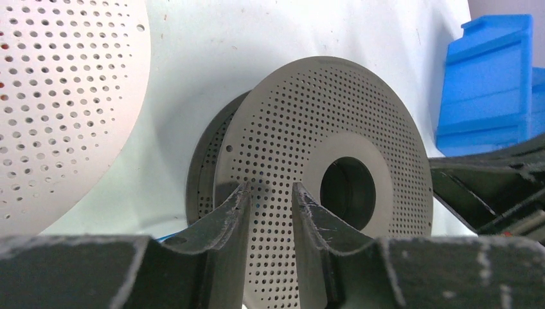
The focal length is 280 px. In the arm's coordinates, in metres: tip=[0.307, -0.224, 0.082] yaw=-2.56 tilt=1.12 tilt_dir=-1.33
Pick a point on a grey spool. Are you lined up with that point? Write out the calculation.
Grey spool: at (322, 131)
Going straight down, the gripper lands at: (260, 190)
Error right in the image ≈ 0.049 m
Error up in the image ≈ 0.041 m
Image right, in the arm's axes = (cos(yaw), sin(yaw)) = (cos(-2.56), sin(-2.56)) = (-0.836, -0.549)
Image up, in the arm's axes = (-sin(yaw), cos(yaw)) = (0.549, -0.836)
Move = error right · image right + error up · image up = 0.049 · (-0.836, -0.549) + 0.041 · (0.549, -0.836) = (-0.018, -0.061) m
Goal = tip + move = (0.307, -0.224) + (-0.018, -0.061) = (0.289, -0.285) m
Distance to move = √((-0.018)² + (-0.061)²) = 0.064 m
Lined up (within 0.02 m)? 0.064 ≥ 0.02, so no
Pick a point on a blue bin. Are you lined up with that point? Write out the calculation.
Blue bin: at (493, 101)
Going straight down, the gripper lands at: (260, 190)
Error right in the image ≈ 0.369 m
Error up in the image ≈ 0.123 m
Image right, in the arm's axes = (cos(yaw), sin(yaw)) = (cos(-2.56), sin(-2.56)) = (-0.836, -0.549)
Image up, in the arm's axes = (-sin(yaw), cos(yaw)) = (0.549, -0.836)
Move = error right · image right + error up · image up = 0.369 · (-0.836, -0.549) + 0.123 · (0.549, -0.836) = (-0.241, -0.305) m
Goal = tip + move = (0.307, -0.224) + (-0.241, -0.305) = (0.066, -0.529) m
Distance to move = √((-0.241)² + (-0.305)²) = 0.389 m
Lined up (within 0.02 m)? 0.389 ≥ 0.02, so no
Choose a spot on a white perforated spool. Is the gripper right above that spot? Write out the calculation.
White perforated spool: at (74, 60)
Going straight down, the gripper lands at: (260, 190)
Error right in the image ≈ -0.092 m
Error up in the image ≈ 0.052 m
Image right, in the arm's axes = (cos(yaw), sin(yaw)) = (cos(-2.56), sin(-2.56)) = (-0.836, -0.549)
Image up, in the arm's axes = (-sin(yaw), cos(yaw)) = (0.549, -0.836)
Move = error right · image right + error up · image up = -0.092 · (-0.836, -0.549) + 0.052 · (0.549, -0.836) = (0.105, 0.007) m
Goal = tip + move = (0.307, -0.224) + (0.105, 0.007) = (0.412, -0.217) m
Distance to move = √(0.105² + 0.007²) = 0.105 m
Lined up (within 0.02 m)? 0.105 ≥ 0.02, so no
